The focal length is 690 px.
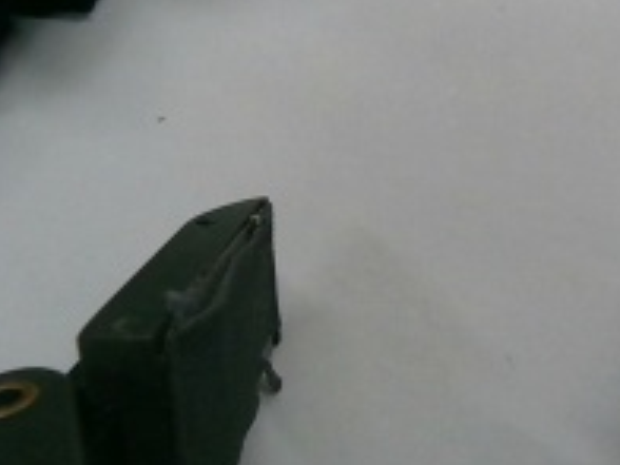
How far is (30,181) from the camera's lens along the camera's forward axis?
0.443ft

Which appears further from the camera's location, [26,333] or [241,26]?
[241,26]

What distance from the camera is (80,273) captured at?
12.5cm

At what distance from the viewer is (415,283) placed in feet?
0.370

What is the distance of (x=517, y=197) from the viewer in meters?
0.116

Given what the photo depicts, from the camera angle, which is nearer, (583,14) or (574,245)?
(574,245)

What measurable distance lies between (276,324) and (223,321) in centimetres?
3.5

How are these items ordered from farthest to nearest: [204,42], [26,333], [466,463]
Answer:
[204,42] > [26,333] > [466,463]

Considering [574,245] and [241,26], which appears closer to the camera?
[574,245]

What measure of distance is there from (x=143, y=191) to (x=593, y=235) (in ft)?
0.260

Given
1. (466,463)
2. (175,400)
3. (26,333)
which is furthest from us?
(26,333)

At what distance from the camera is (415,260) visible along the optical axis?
0.114 m

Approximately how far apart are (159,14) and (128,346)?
101 millimetres

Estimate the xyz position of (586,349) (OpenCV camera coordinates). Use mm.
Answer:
(43, 19, 103)

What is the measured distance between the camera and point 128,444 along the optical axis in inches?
2.68

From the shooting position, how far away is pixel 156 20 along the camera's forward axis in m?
0.148

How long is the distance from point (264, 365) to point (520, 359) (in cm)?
3.9

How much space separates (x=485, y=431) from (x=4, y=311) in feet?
0.262

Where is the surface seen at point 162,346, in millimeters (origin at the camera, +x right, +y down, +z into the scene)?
(-13, 10, 66)

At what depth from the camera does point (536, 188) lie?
0.381ft

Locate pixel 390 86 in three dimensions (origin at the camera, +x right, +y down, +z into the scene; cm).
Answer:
(1.6, -2.8, 13.1)

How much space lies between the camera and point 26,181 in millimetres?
135
